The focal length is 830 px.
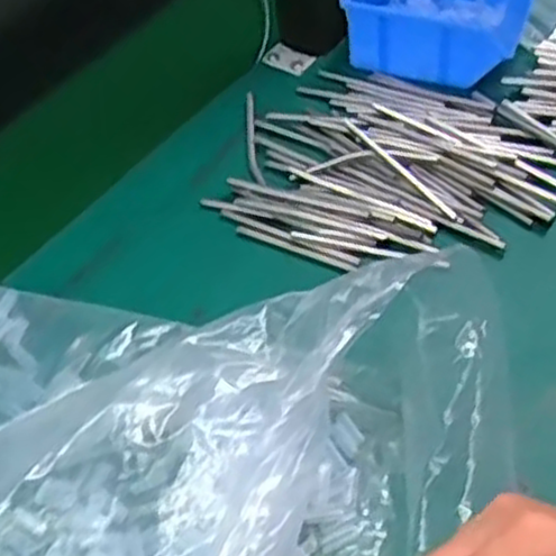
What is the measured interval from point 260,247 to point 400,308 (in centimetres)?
13.7

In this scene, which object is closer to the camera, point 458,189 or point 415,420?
point 415,420

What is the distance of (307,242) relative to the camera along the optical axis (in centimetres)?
55.5

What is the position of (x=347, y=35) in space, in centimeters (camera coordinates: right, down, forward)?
(5.6, -19.4, 65.2)

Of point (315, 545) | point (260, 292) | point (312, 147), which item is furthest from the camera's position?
point (312, 147)

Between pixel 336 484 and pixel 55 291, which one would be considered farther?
pixel 55 291

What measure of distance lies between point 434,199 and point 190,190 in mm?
171

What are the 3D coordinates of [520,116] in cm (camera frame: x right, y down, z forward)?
(18.0, -12.0, 60.0)

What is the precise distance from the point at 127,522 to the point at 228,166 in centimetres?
26.0

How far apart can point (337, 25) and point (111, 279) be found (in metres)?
0.270

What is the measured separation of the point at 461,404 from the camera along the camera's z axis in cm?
41.2

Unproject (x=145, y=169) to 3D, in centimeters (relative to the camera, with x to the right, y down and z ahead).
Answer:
(-9.4, -7.8, 59.6)

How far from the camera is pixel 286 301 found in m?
0.435

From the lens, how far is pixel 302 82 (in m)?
0.658

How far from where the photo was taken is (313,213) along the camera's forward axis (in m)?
0.563

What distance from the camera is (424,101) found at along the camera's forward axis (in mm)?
625

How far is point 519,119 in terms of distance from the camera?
23.55 inches

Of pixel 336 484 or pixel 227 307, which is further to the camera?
pixel 227 307

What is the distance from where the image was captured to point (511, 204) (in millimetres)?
556

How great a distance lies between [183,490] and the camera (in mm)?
386

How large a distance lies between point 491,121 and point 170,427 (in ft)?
1.150

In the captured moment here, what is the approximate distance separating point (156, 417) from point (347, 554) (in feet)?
0.414

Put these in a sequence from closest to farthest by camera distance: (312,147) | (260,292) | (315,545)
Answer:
(315,545) < (260,292) < (312,147)
